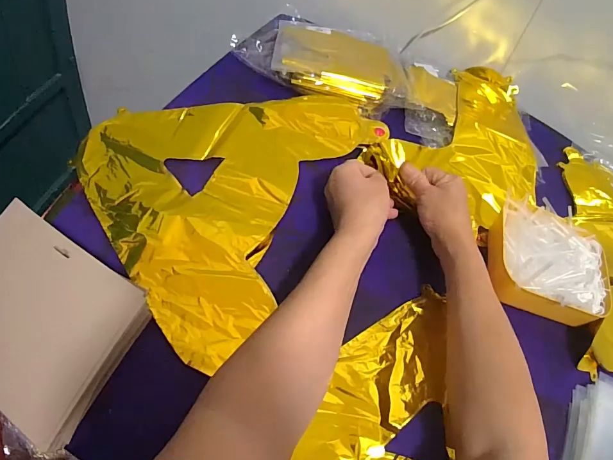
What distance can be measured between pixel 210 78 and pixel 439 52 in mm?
436

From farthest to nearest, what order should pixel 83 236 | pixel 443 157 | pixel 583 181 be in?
pixel 583 181, pixel 443 157, pixel 83 236

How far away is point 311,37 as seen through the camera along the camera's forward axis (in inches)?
25.59

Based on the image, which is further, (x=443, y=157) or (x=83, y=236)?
(x=443, y=157)

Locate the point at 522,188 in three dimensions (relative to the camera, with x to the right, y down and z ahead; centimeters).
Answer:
(32.9, -6.4, 53.6)

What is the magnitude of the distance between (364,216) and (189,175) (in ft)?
0.712

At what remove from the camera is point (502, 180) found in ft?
1.760

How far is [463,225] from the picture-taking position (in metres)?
0.399

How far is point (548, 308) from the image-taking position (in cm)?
38.9

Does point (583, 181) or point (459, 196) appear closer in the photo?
point (459, 196)

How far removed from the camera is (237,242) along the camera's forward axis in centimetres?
41.3

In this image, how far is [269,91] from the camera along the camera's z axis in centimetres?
57.2

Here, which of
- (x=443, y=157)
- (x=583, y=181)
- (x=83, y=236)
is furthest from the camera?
(x=583, y=181)

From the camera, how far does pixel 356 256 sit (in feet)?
1.225

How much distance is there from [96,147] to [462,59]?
2.150 ft

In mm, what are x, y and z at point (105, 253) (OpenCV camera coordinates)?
(-216, 25, 384)

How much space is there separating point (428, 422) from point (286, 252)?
235mm

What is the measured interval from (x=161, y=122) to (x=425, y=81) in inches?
17.30

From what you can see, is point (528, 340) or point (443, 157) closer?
point (528, 340)

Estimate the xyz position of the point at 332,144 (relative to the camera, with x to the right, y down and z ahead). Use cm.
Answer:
(3.5, -11.4, 51.8)

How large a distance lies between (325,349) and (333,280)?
0.063 meters

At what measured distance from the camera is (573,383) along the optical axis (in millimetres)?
392

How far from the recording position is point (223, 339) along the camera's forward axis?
357mm
